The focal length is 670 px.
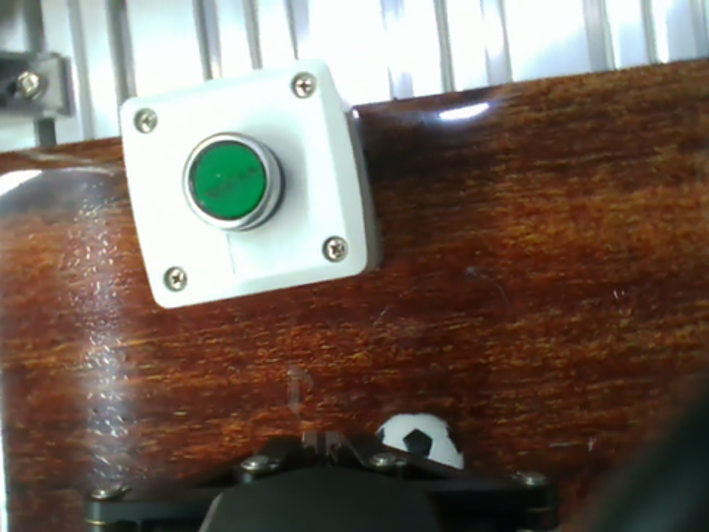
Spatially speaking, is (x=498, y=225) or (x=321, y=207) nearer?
(x=321, y=207)

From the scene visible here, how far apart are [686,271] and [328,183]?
0.15 meters

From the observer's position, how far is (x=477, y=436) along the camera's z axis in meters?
0.28

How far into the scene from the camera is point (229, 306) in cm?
28.7

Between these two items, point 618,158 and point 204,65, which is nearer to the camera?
point 618,158

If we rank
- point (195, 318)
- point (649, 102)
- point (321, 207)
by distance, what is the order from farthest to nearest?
point (195, 318) → point (649, 102) → point (321, 207)

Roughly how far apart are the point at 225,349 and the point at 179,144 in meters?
0.11

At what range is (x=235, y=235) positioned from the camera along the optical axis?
209 mm

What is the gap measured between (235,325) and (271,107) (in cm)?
11.2

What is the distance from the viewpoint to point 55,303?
0.969 feet

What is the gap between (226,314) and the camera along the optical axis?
0.29 meters

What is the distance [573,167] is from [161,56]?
18.1cm

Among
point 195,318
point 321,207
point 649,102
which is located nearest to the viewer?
point 321,207

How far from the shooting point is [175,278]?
21.3cm

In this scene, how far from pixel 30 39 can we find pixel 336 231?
190mm

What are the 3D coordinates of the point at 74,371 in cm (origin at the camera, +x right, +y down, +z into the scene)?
(-12.5, 4.7, 29.5)

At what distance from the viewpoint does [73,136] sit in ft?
0.97

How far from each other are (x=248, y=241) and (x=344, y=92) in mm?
103

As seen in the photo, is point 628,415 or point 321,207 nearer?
point 321,207

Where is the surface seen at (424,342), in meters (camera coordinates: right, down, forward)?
(0.029, 0.032, 0.277)

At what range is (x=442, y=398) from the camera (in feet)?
0.91

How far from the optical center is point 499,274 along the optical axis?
10.77 inches

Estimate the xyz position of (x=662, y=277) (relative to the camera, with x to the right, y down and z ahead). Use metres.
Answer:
(0.121, 0.004, 0.267)
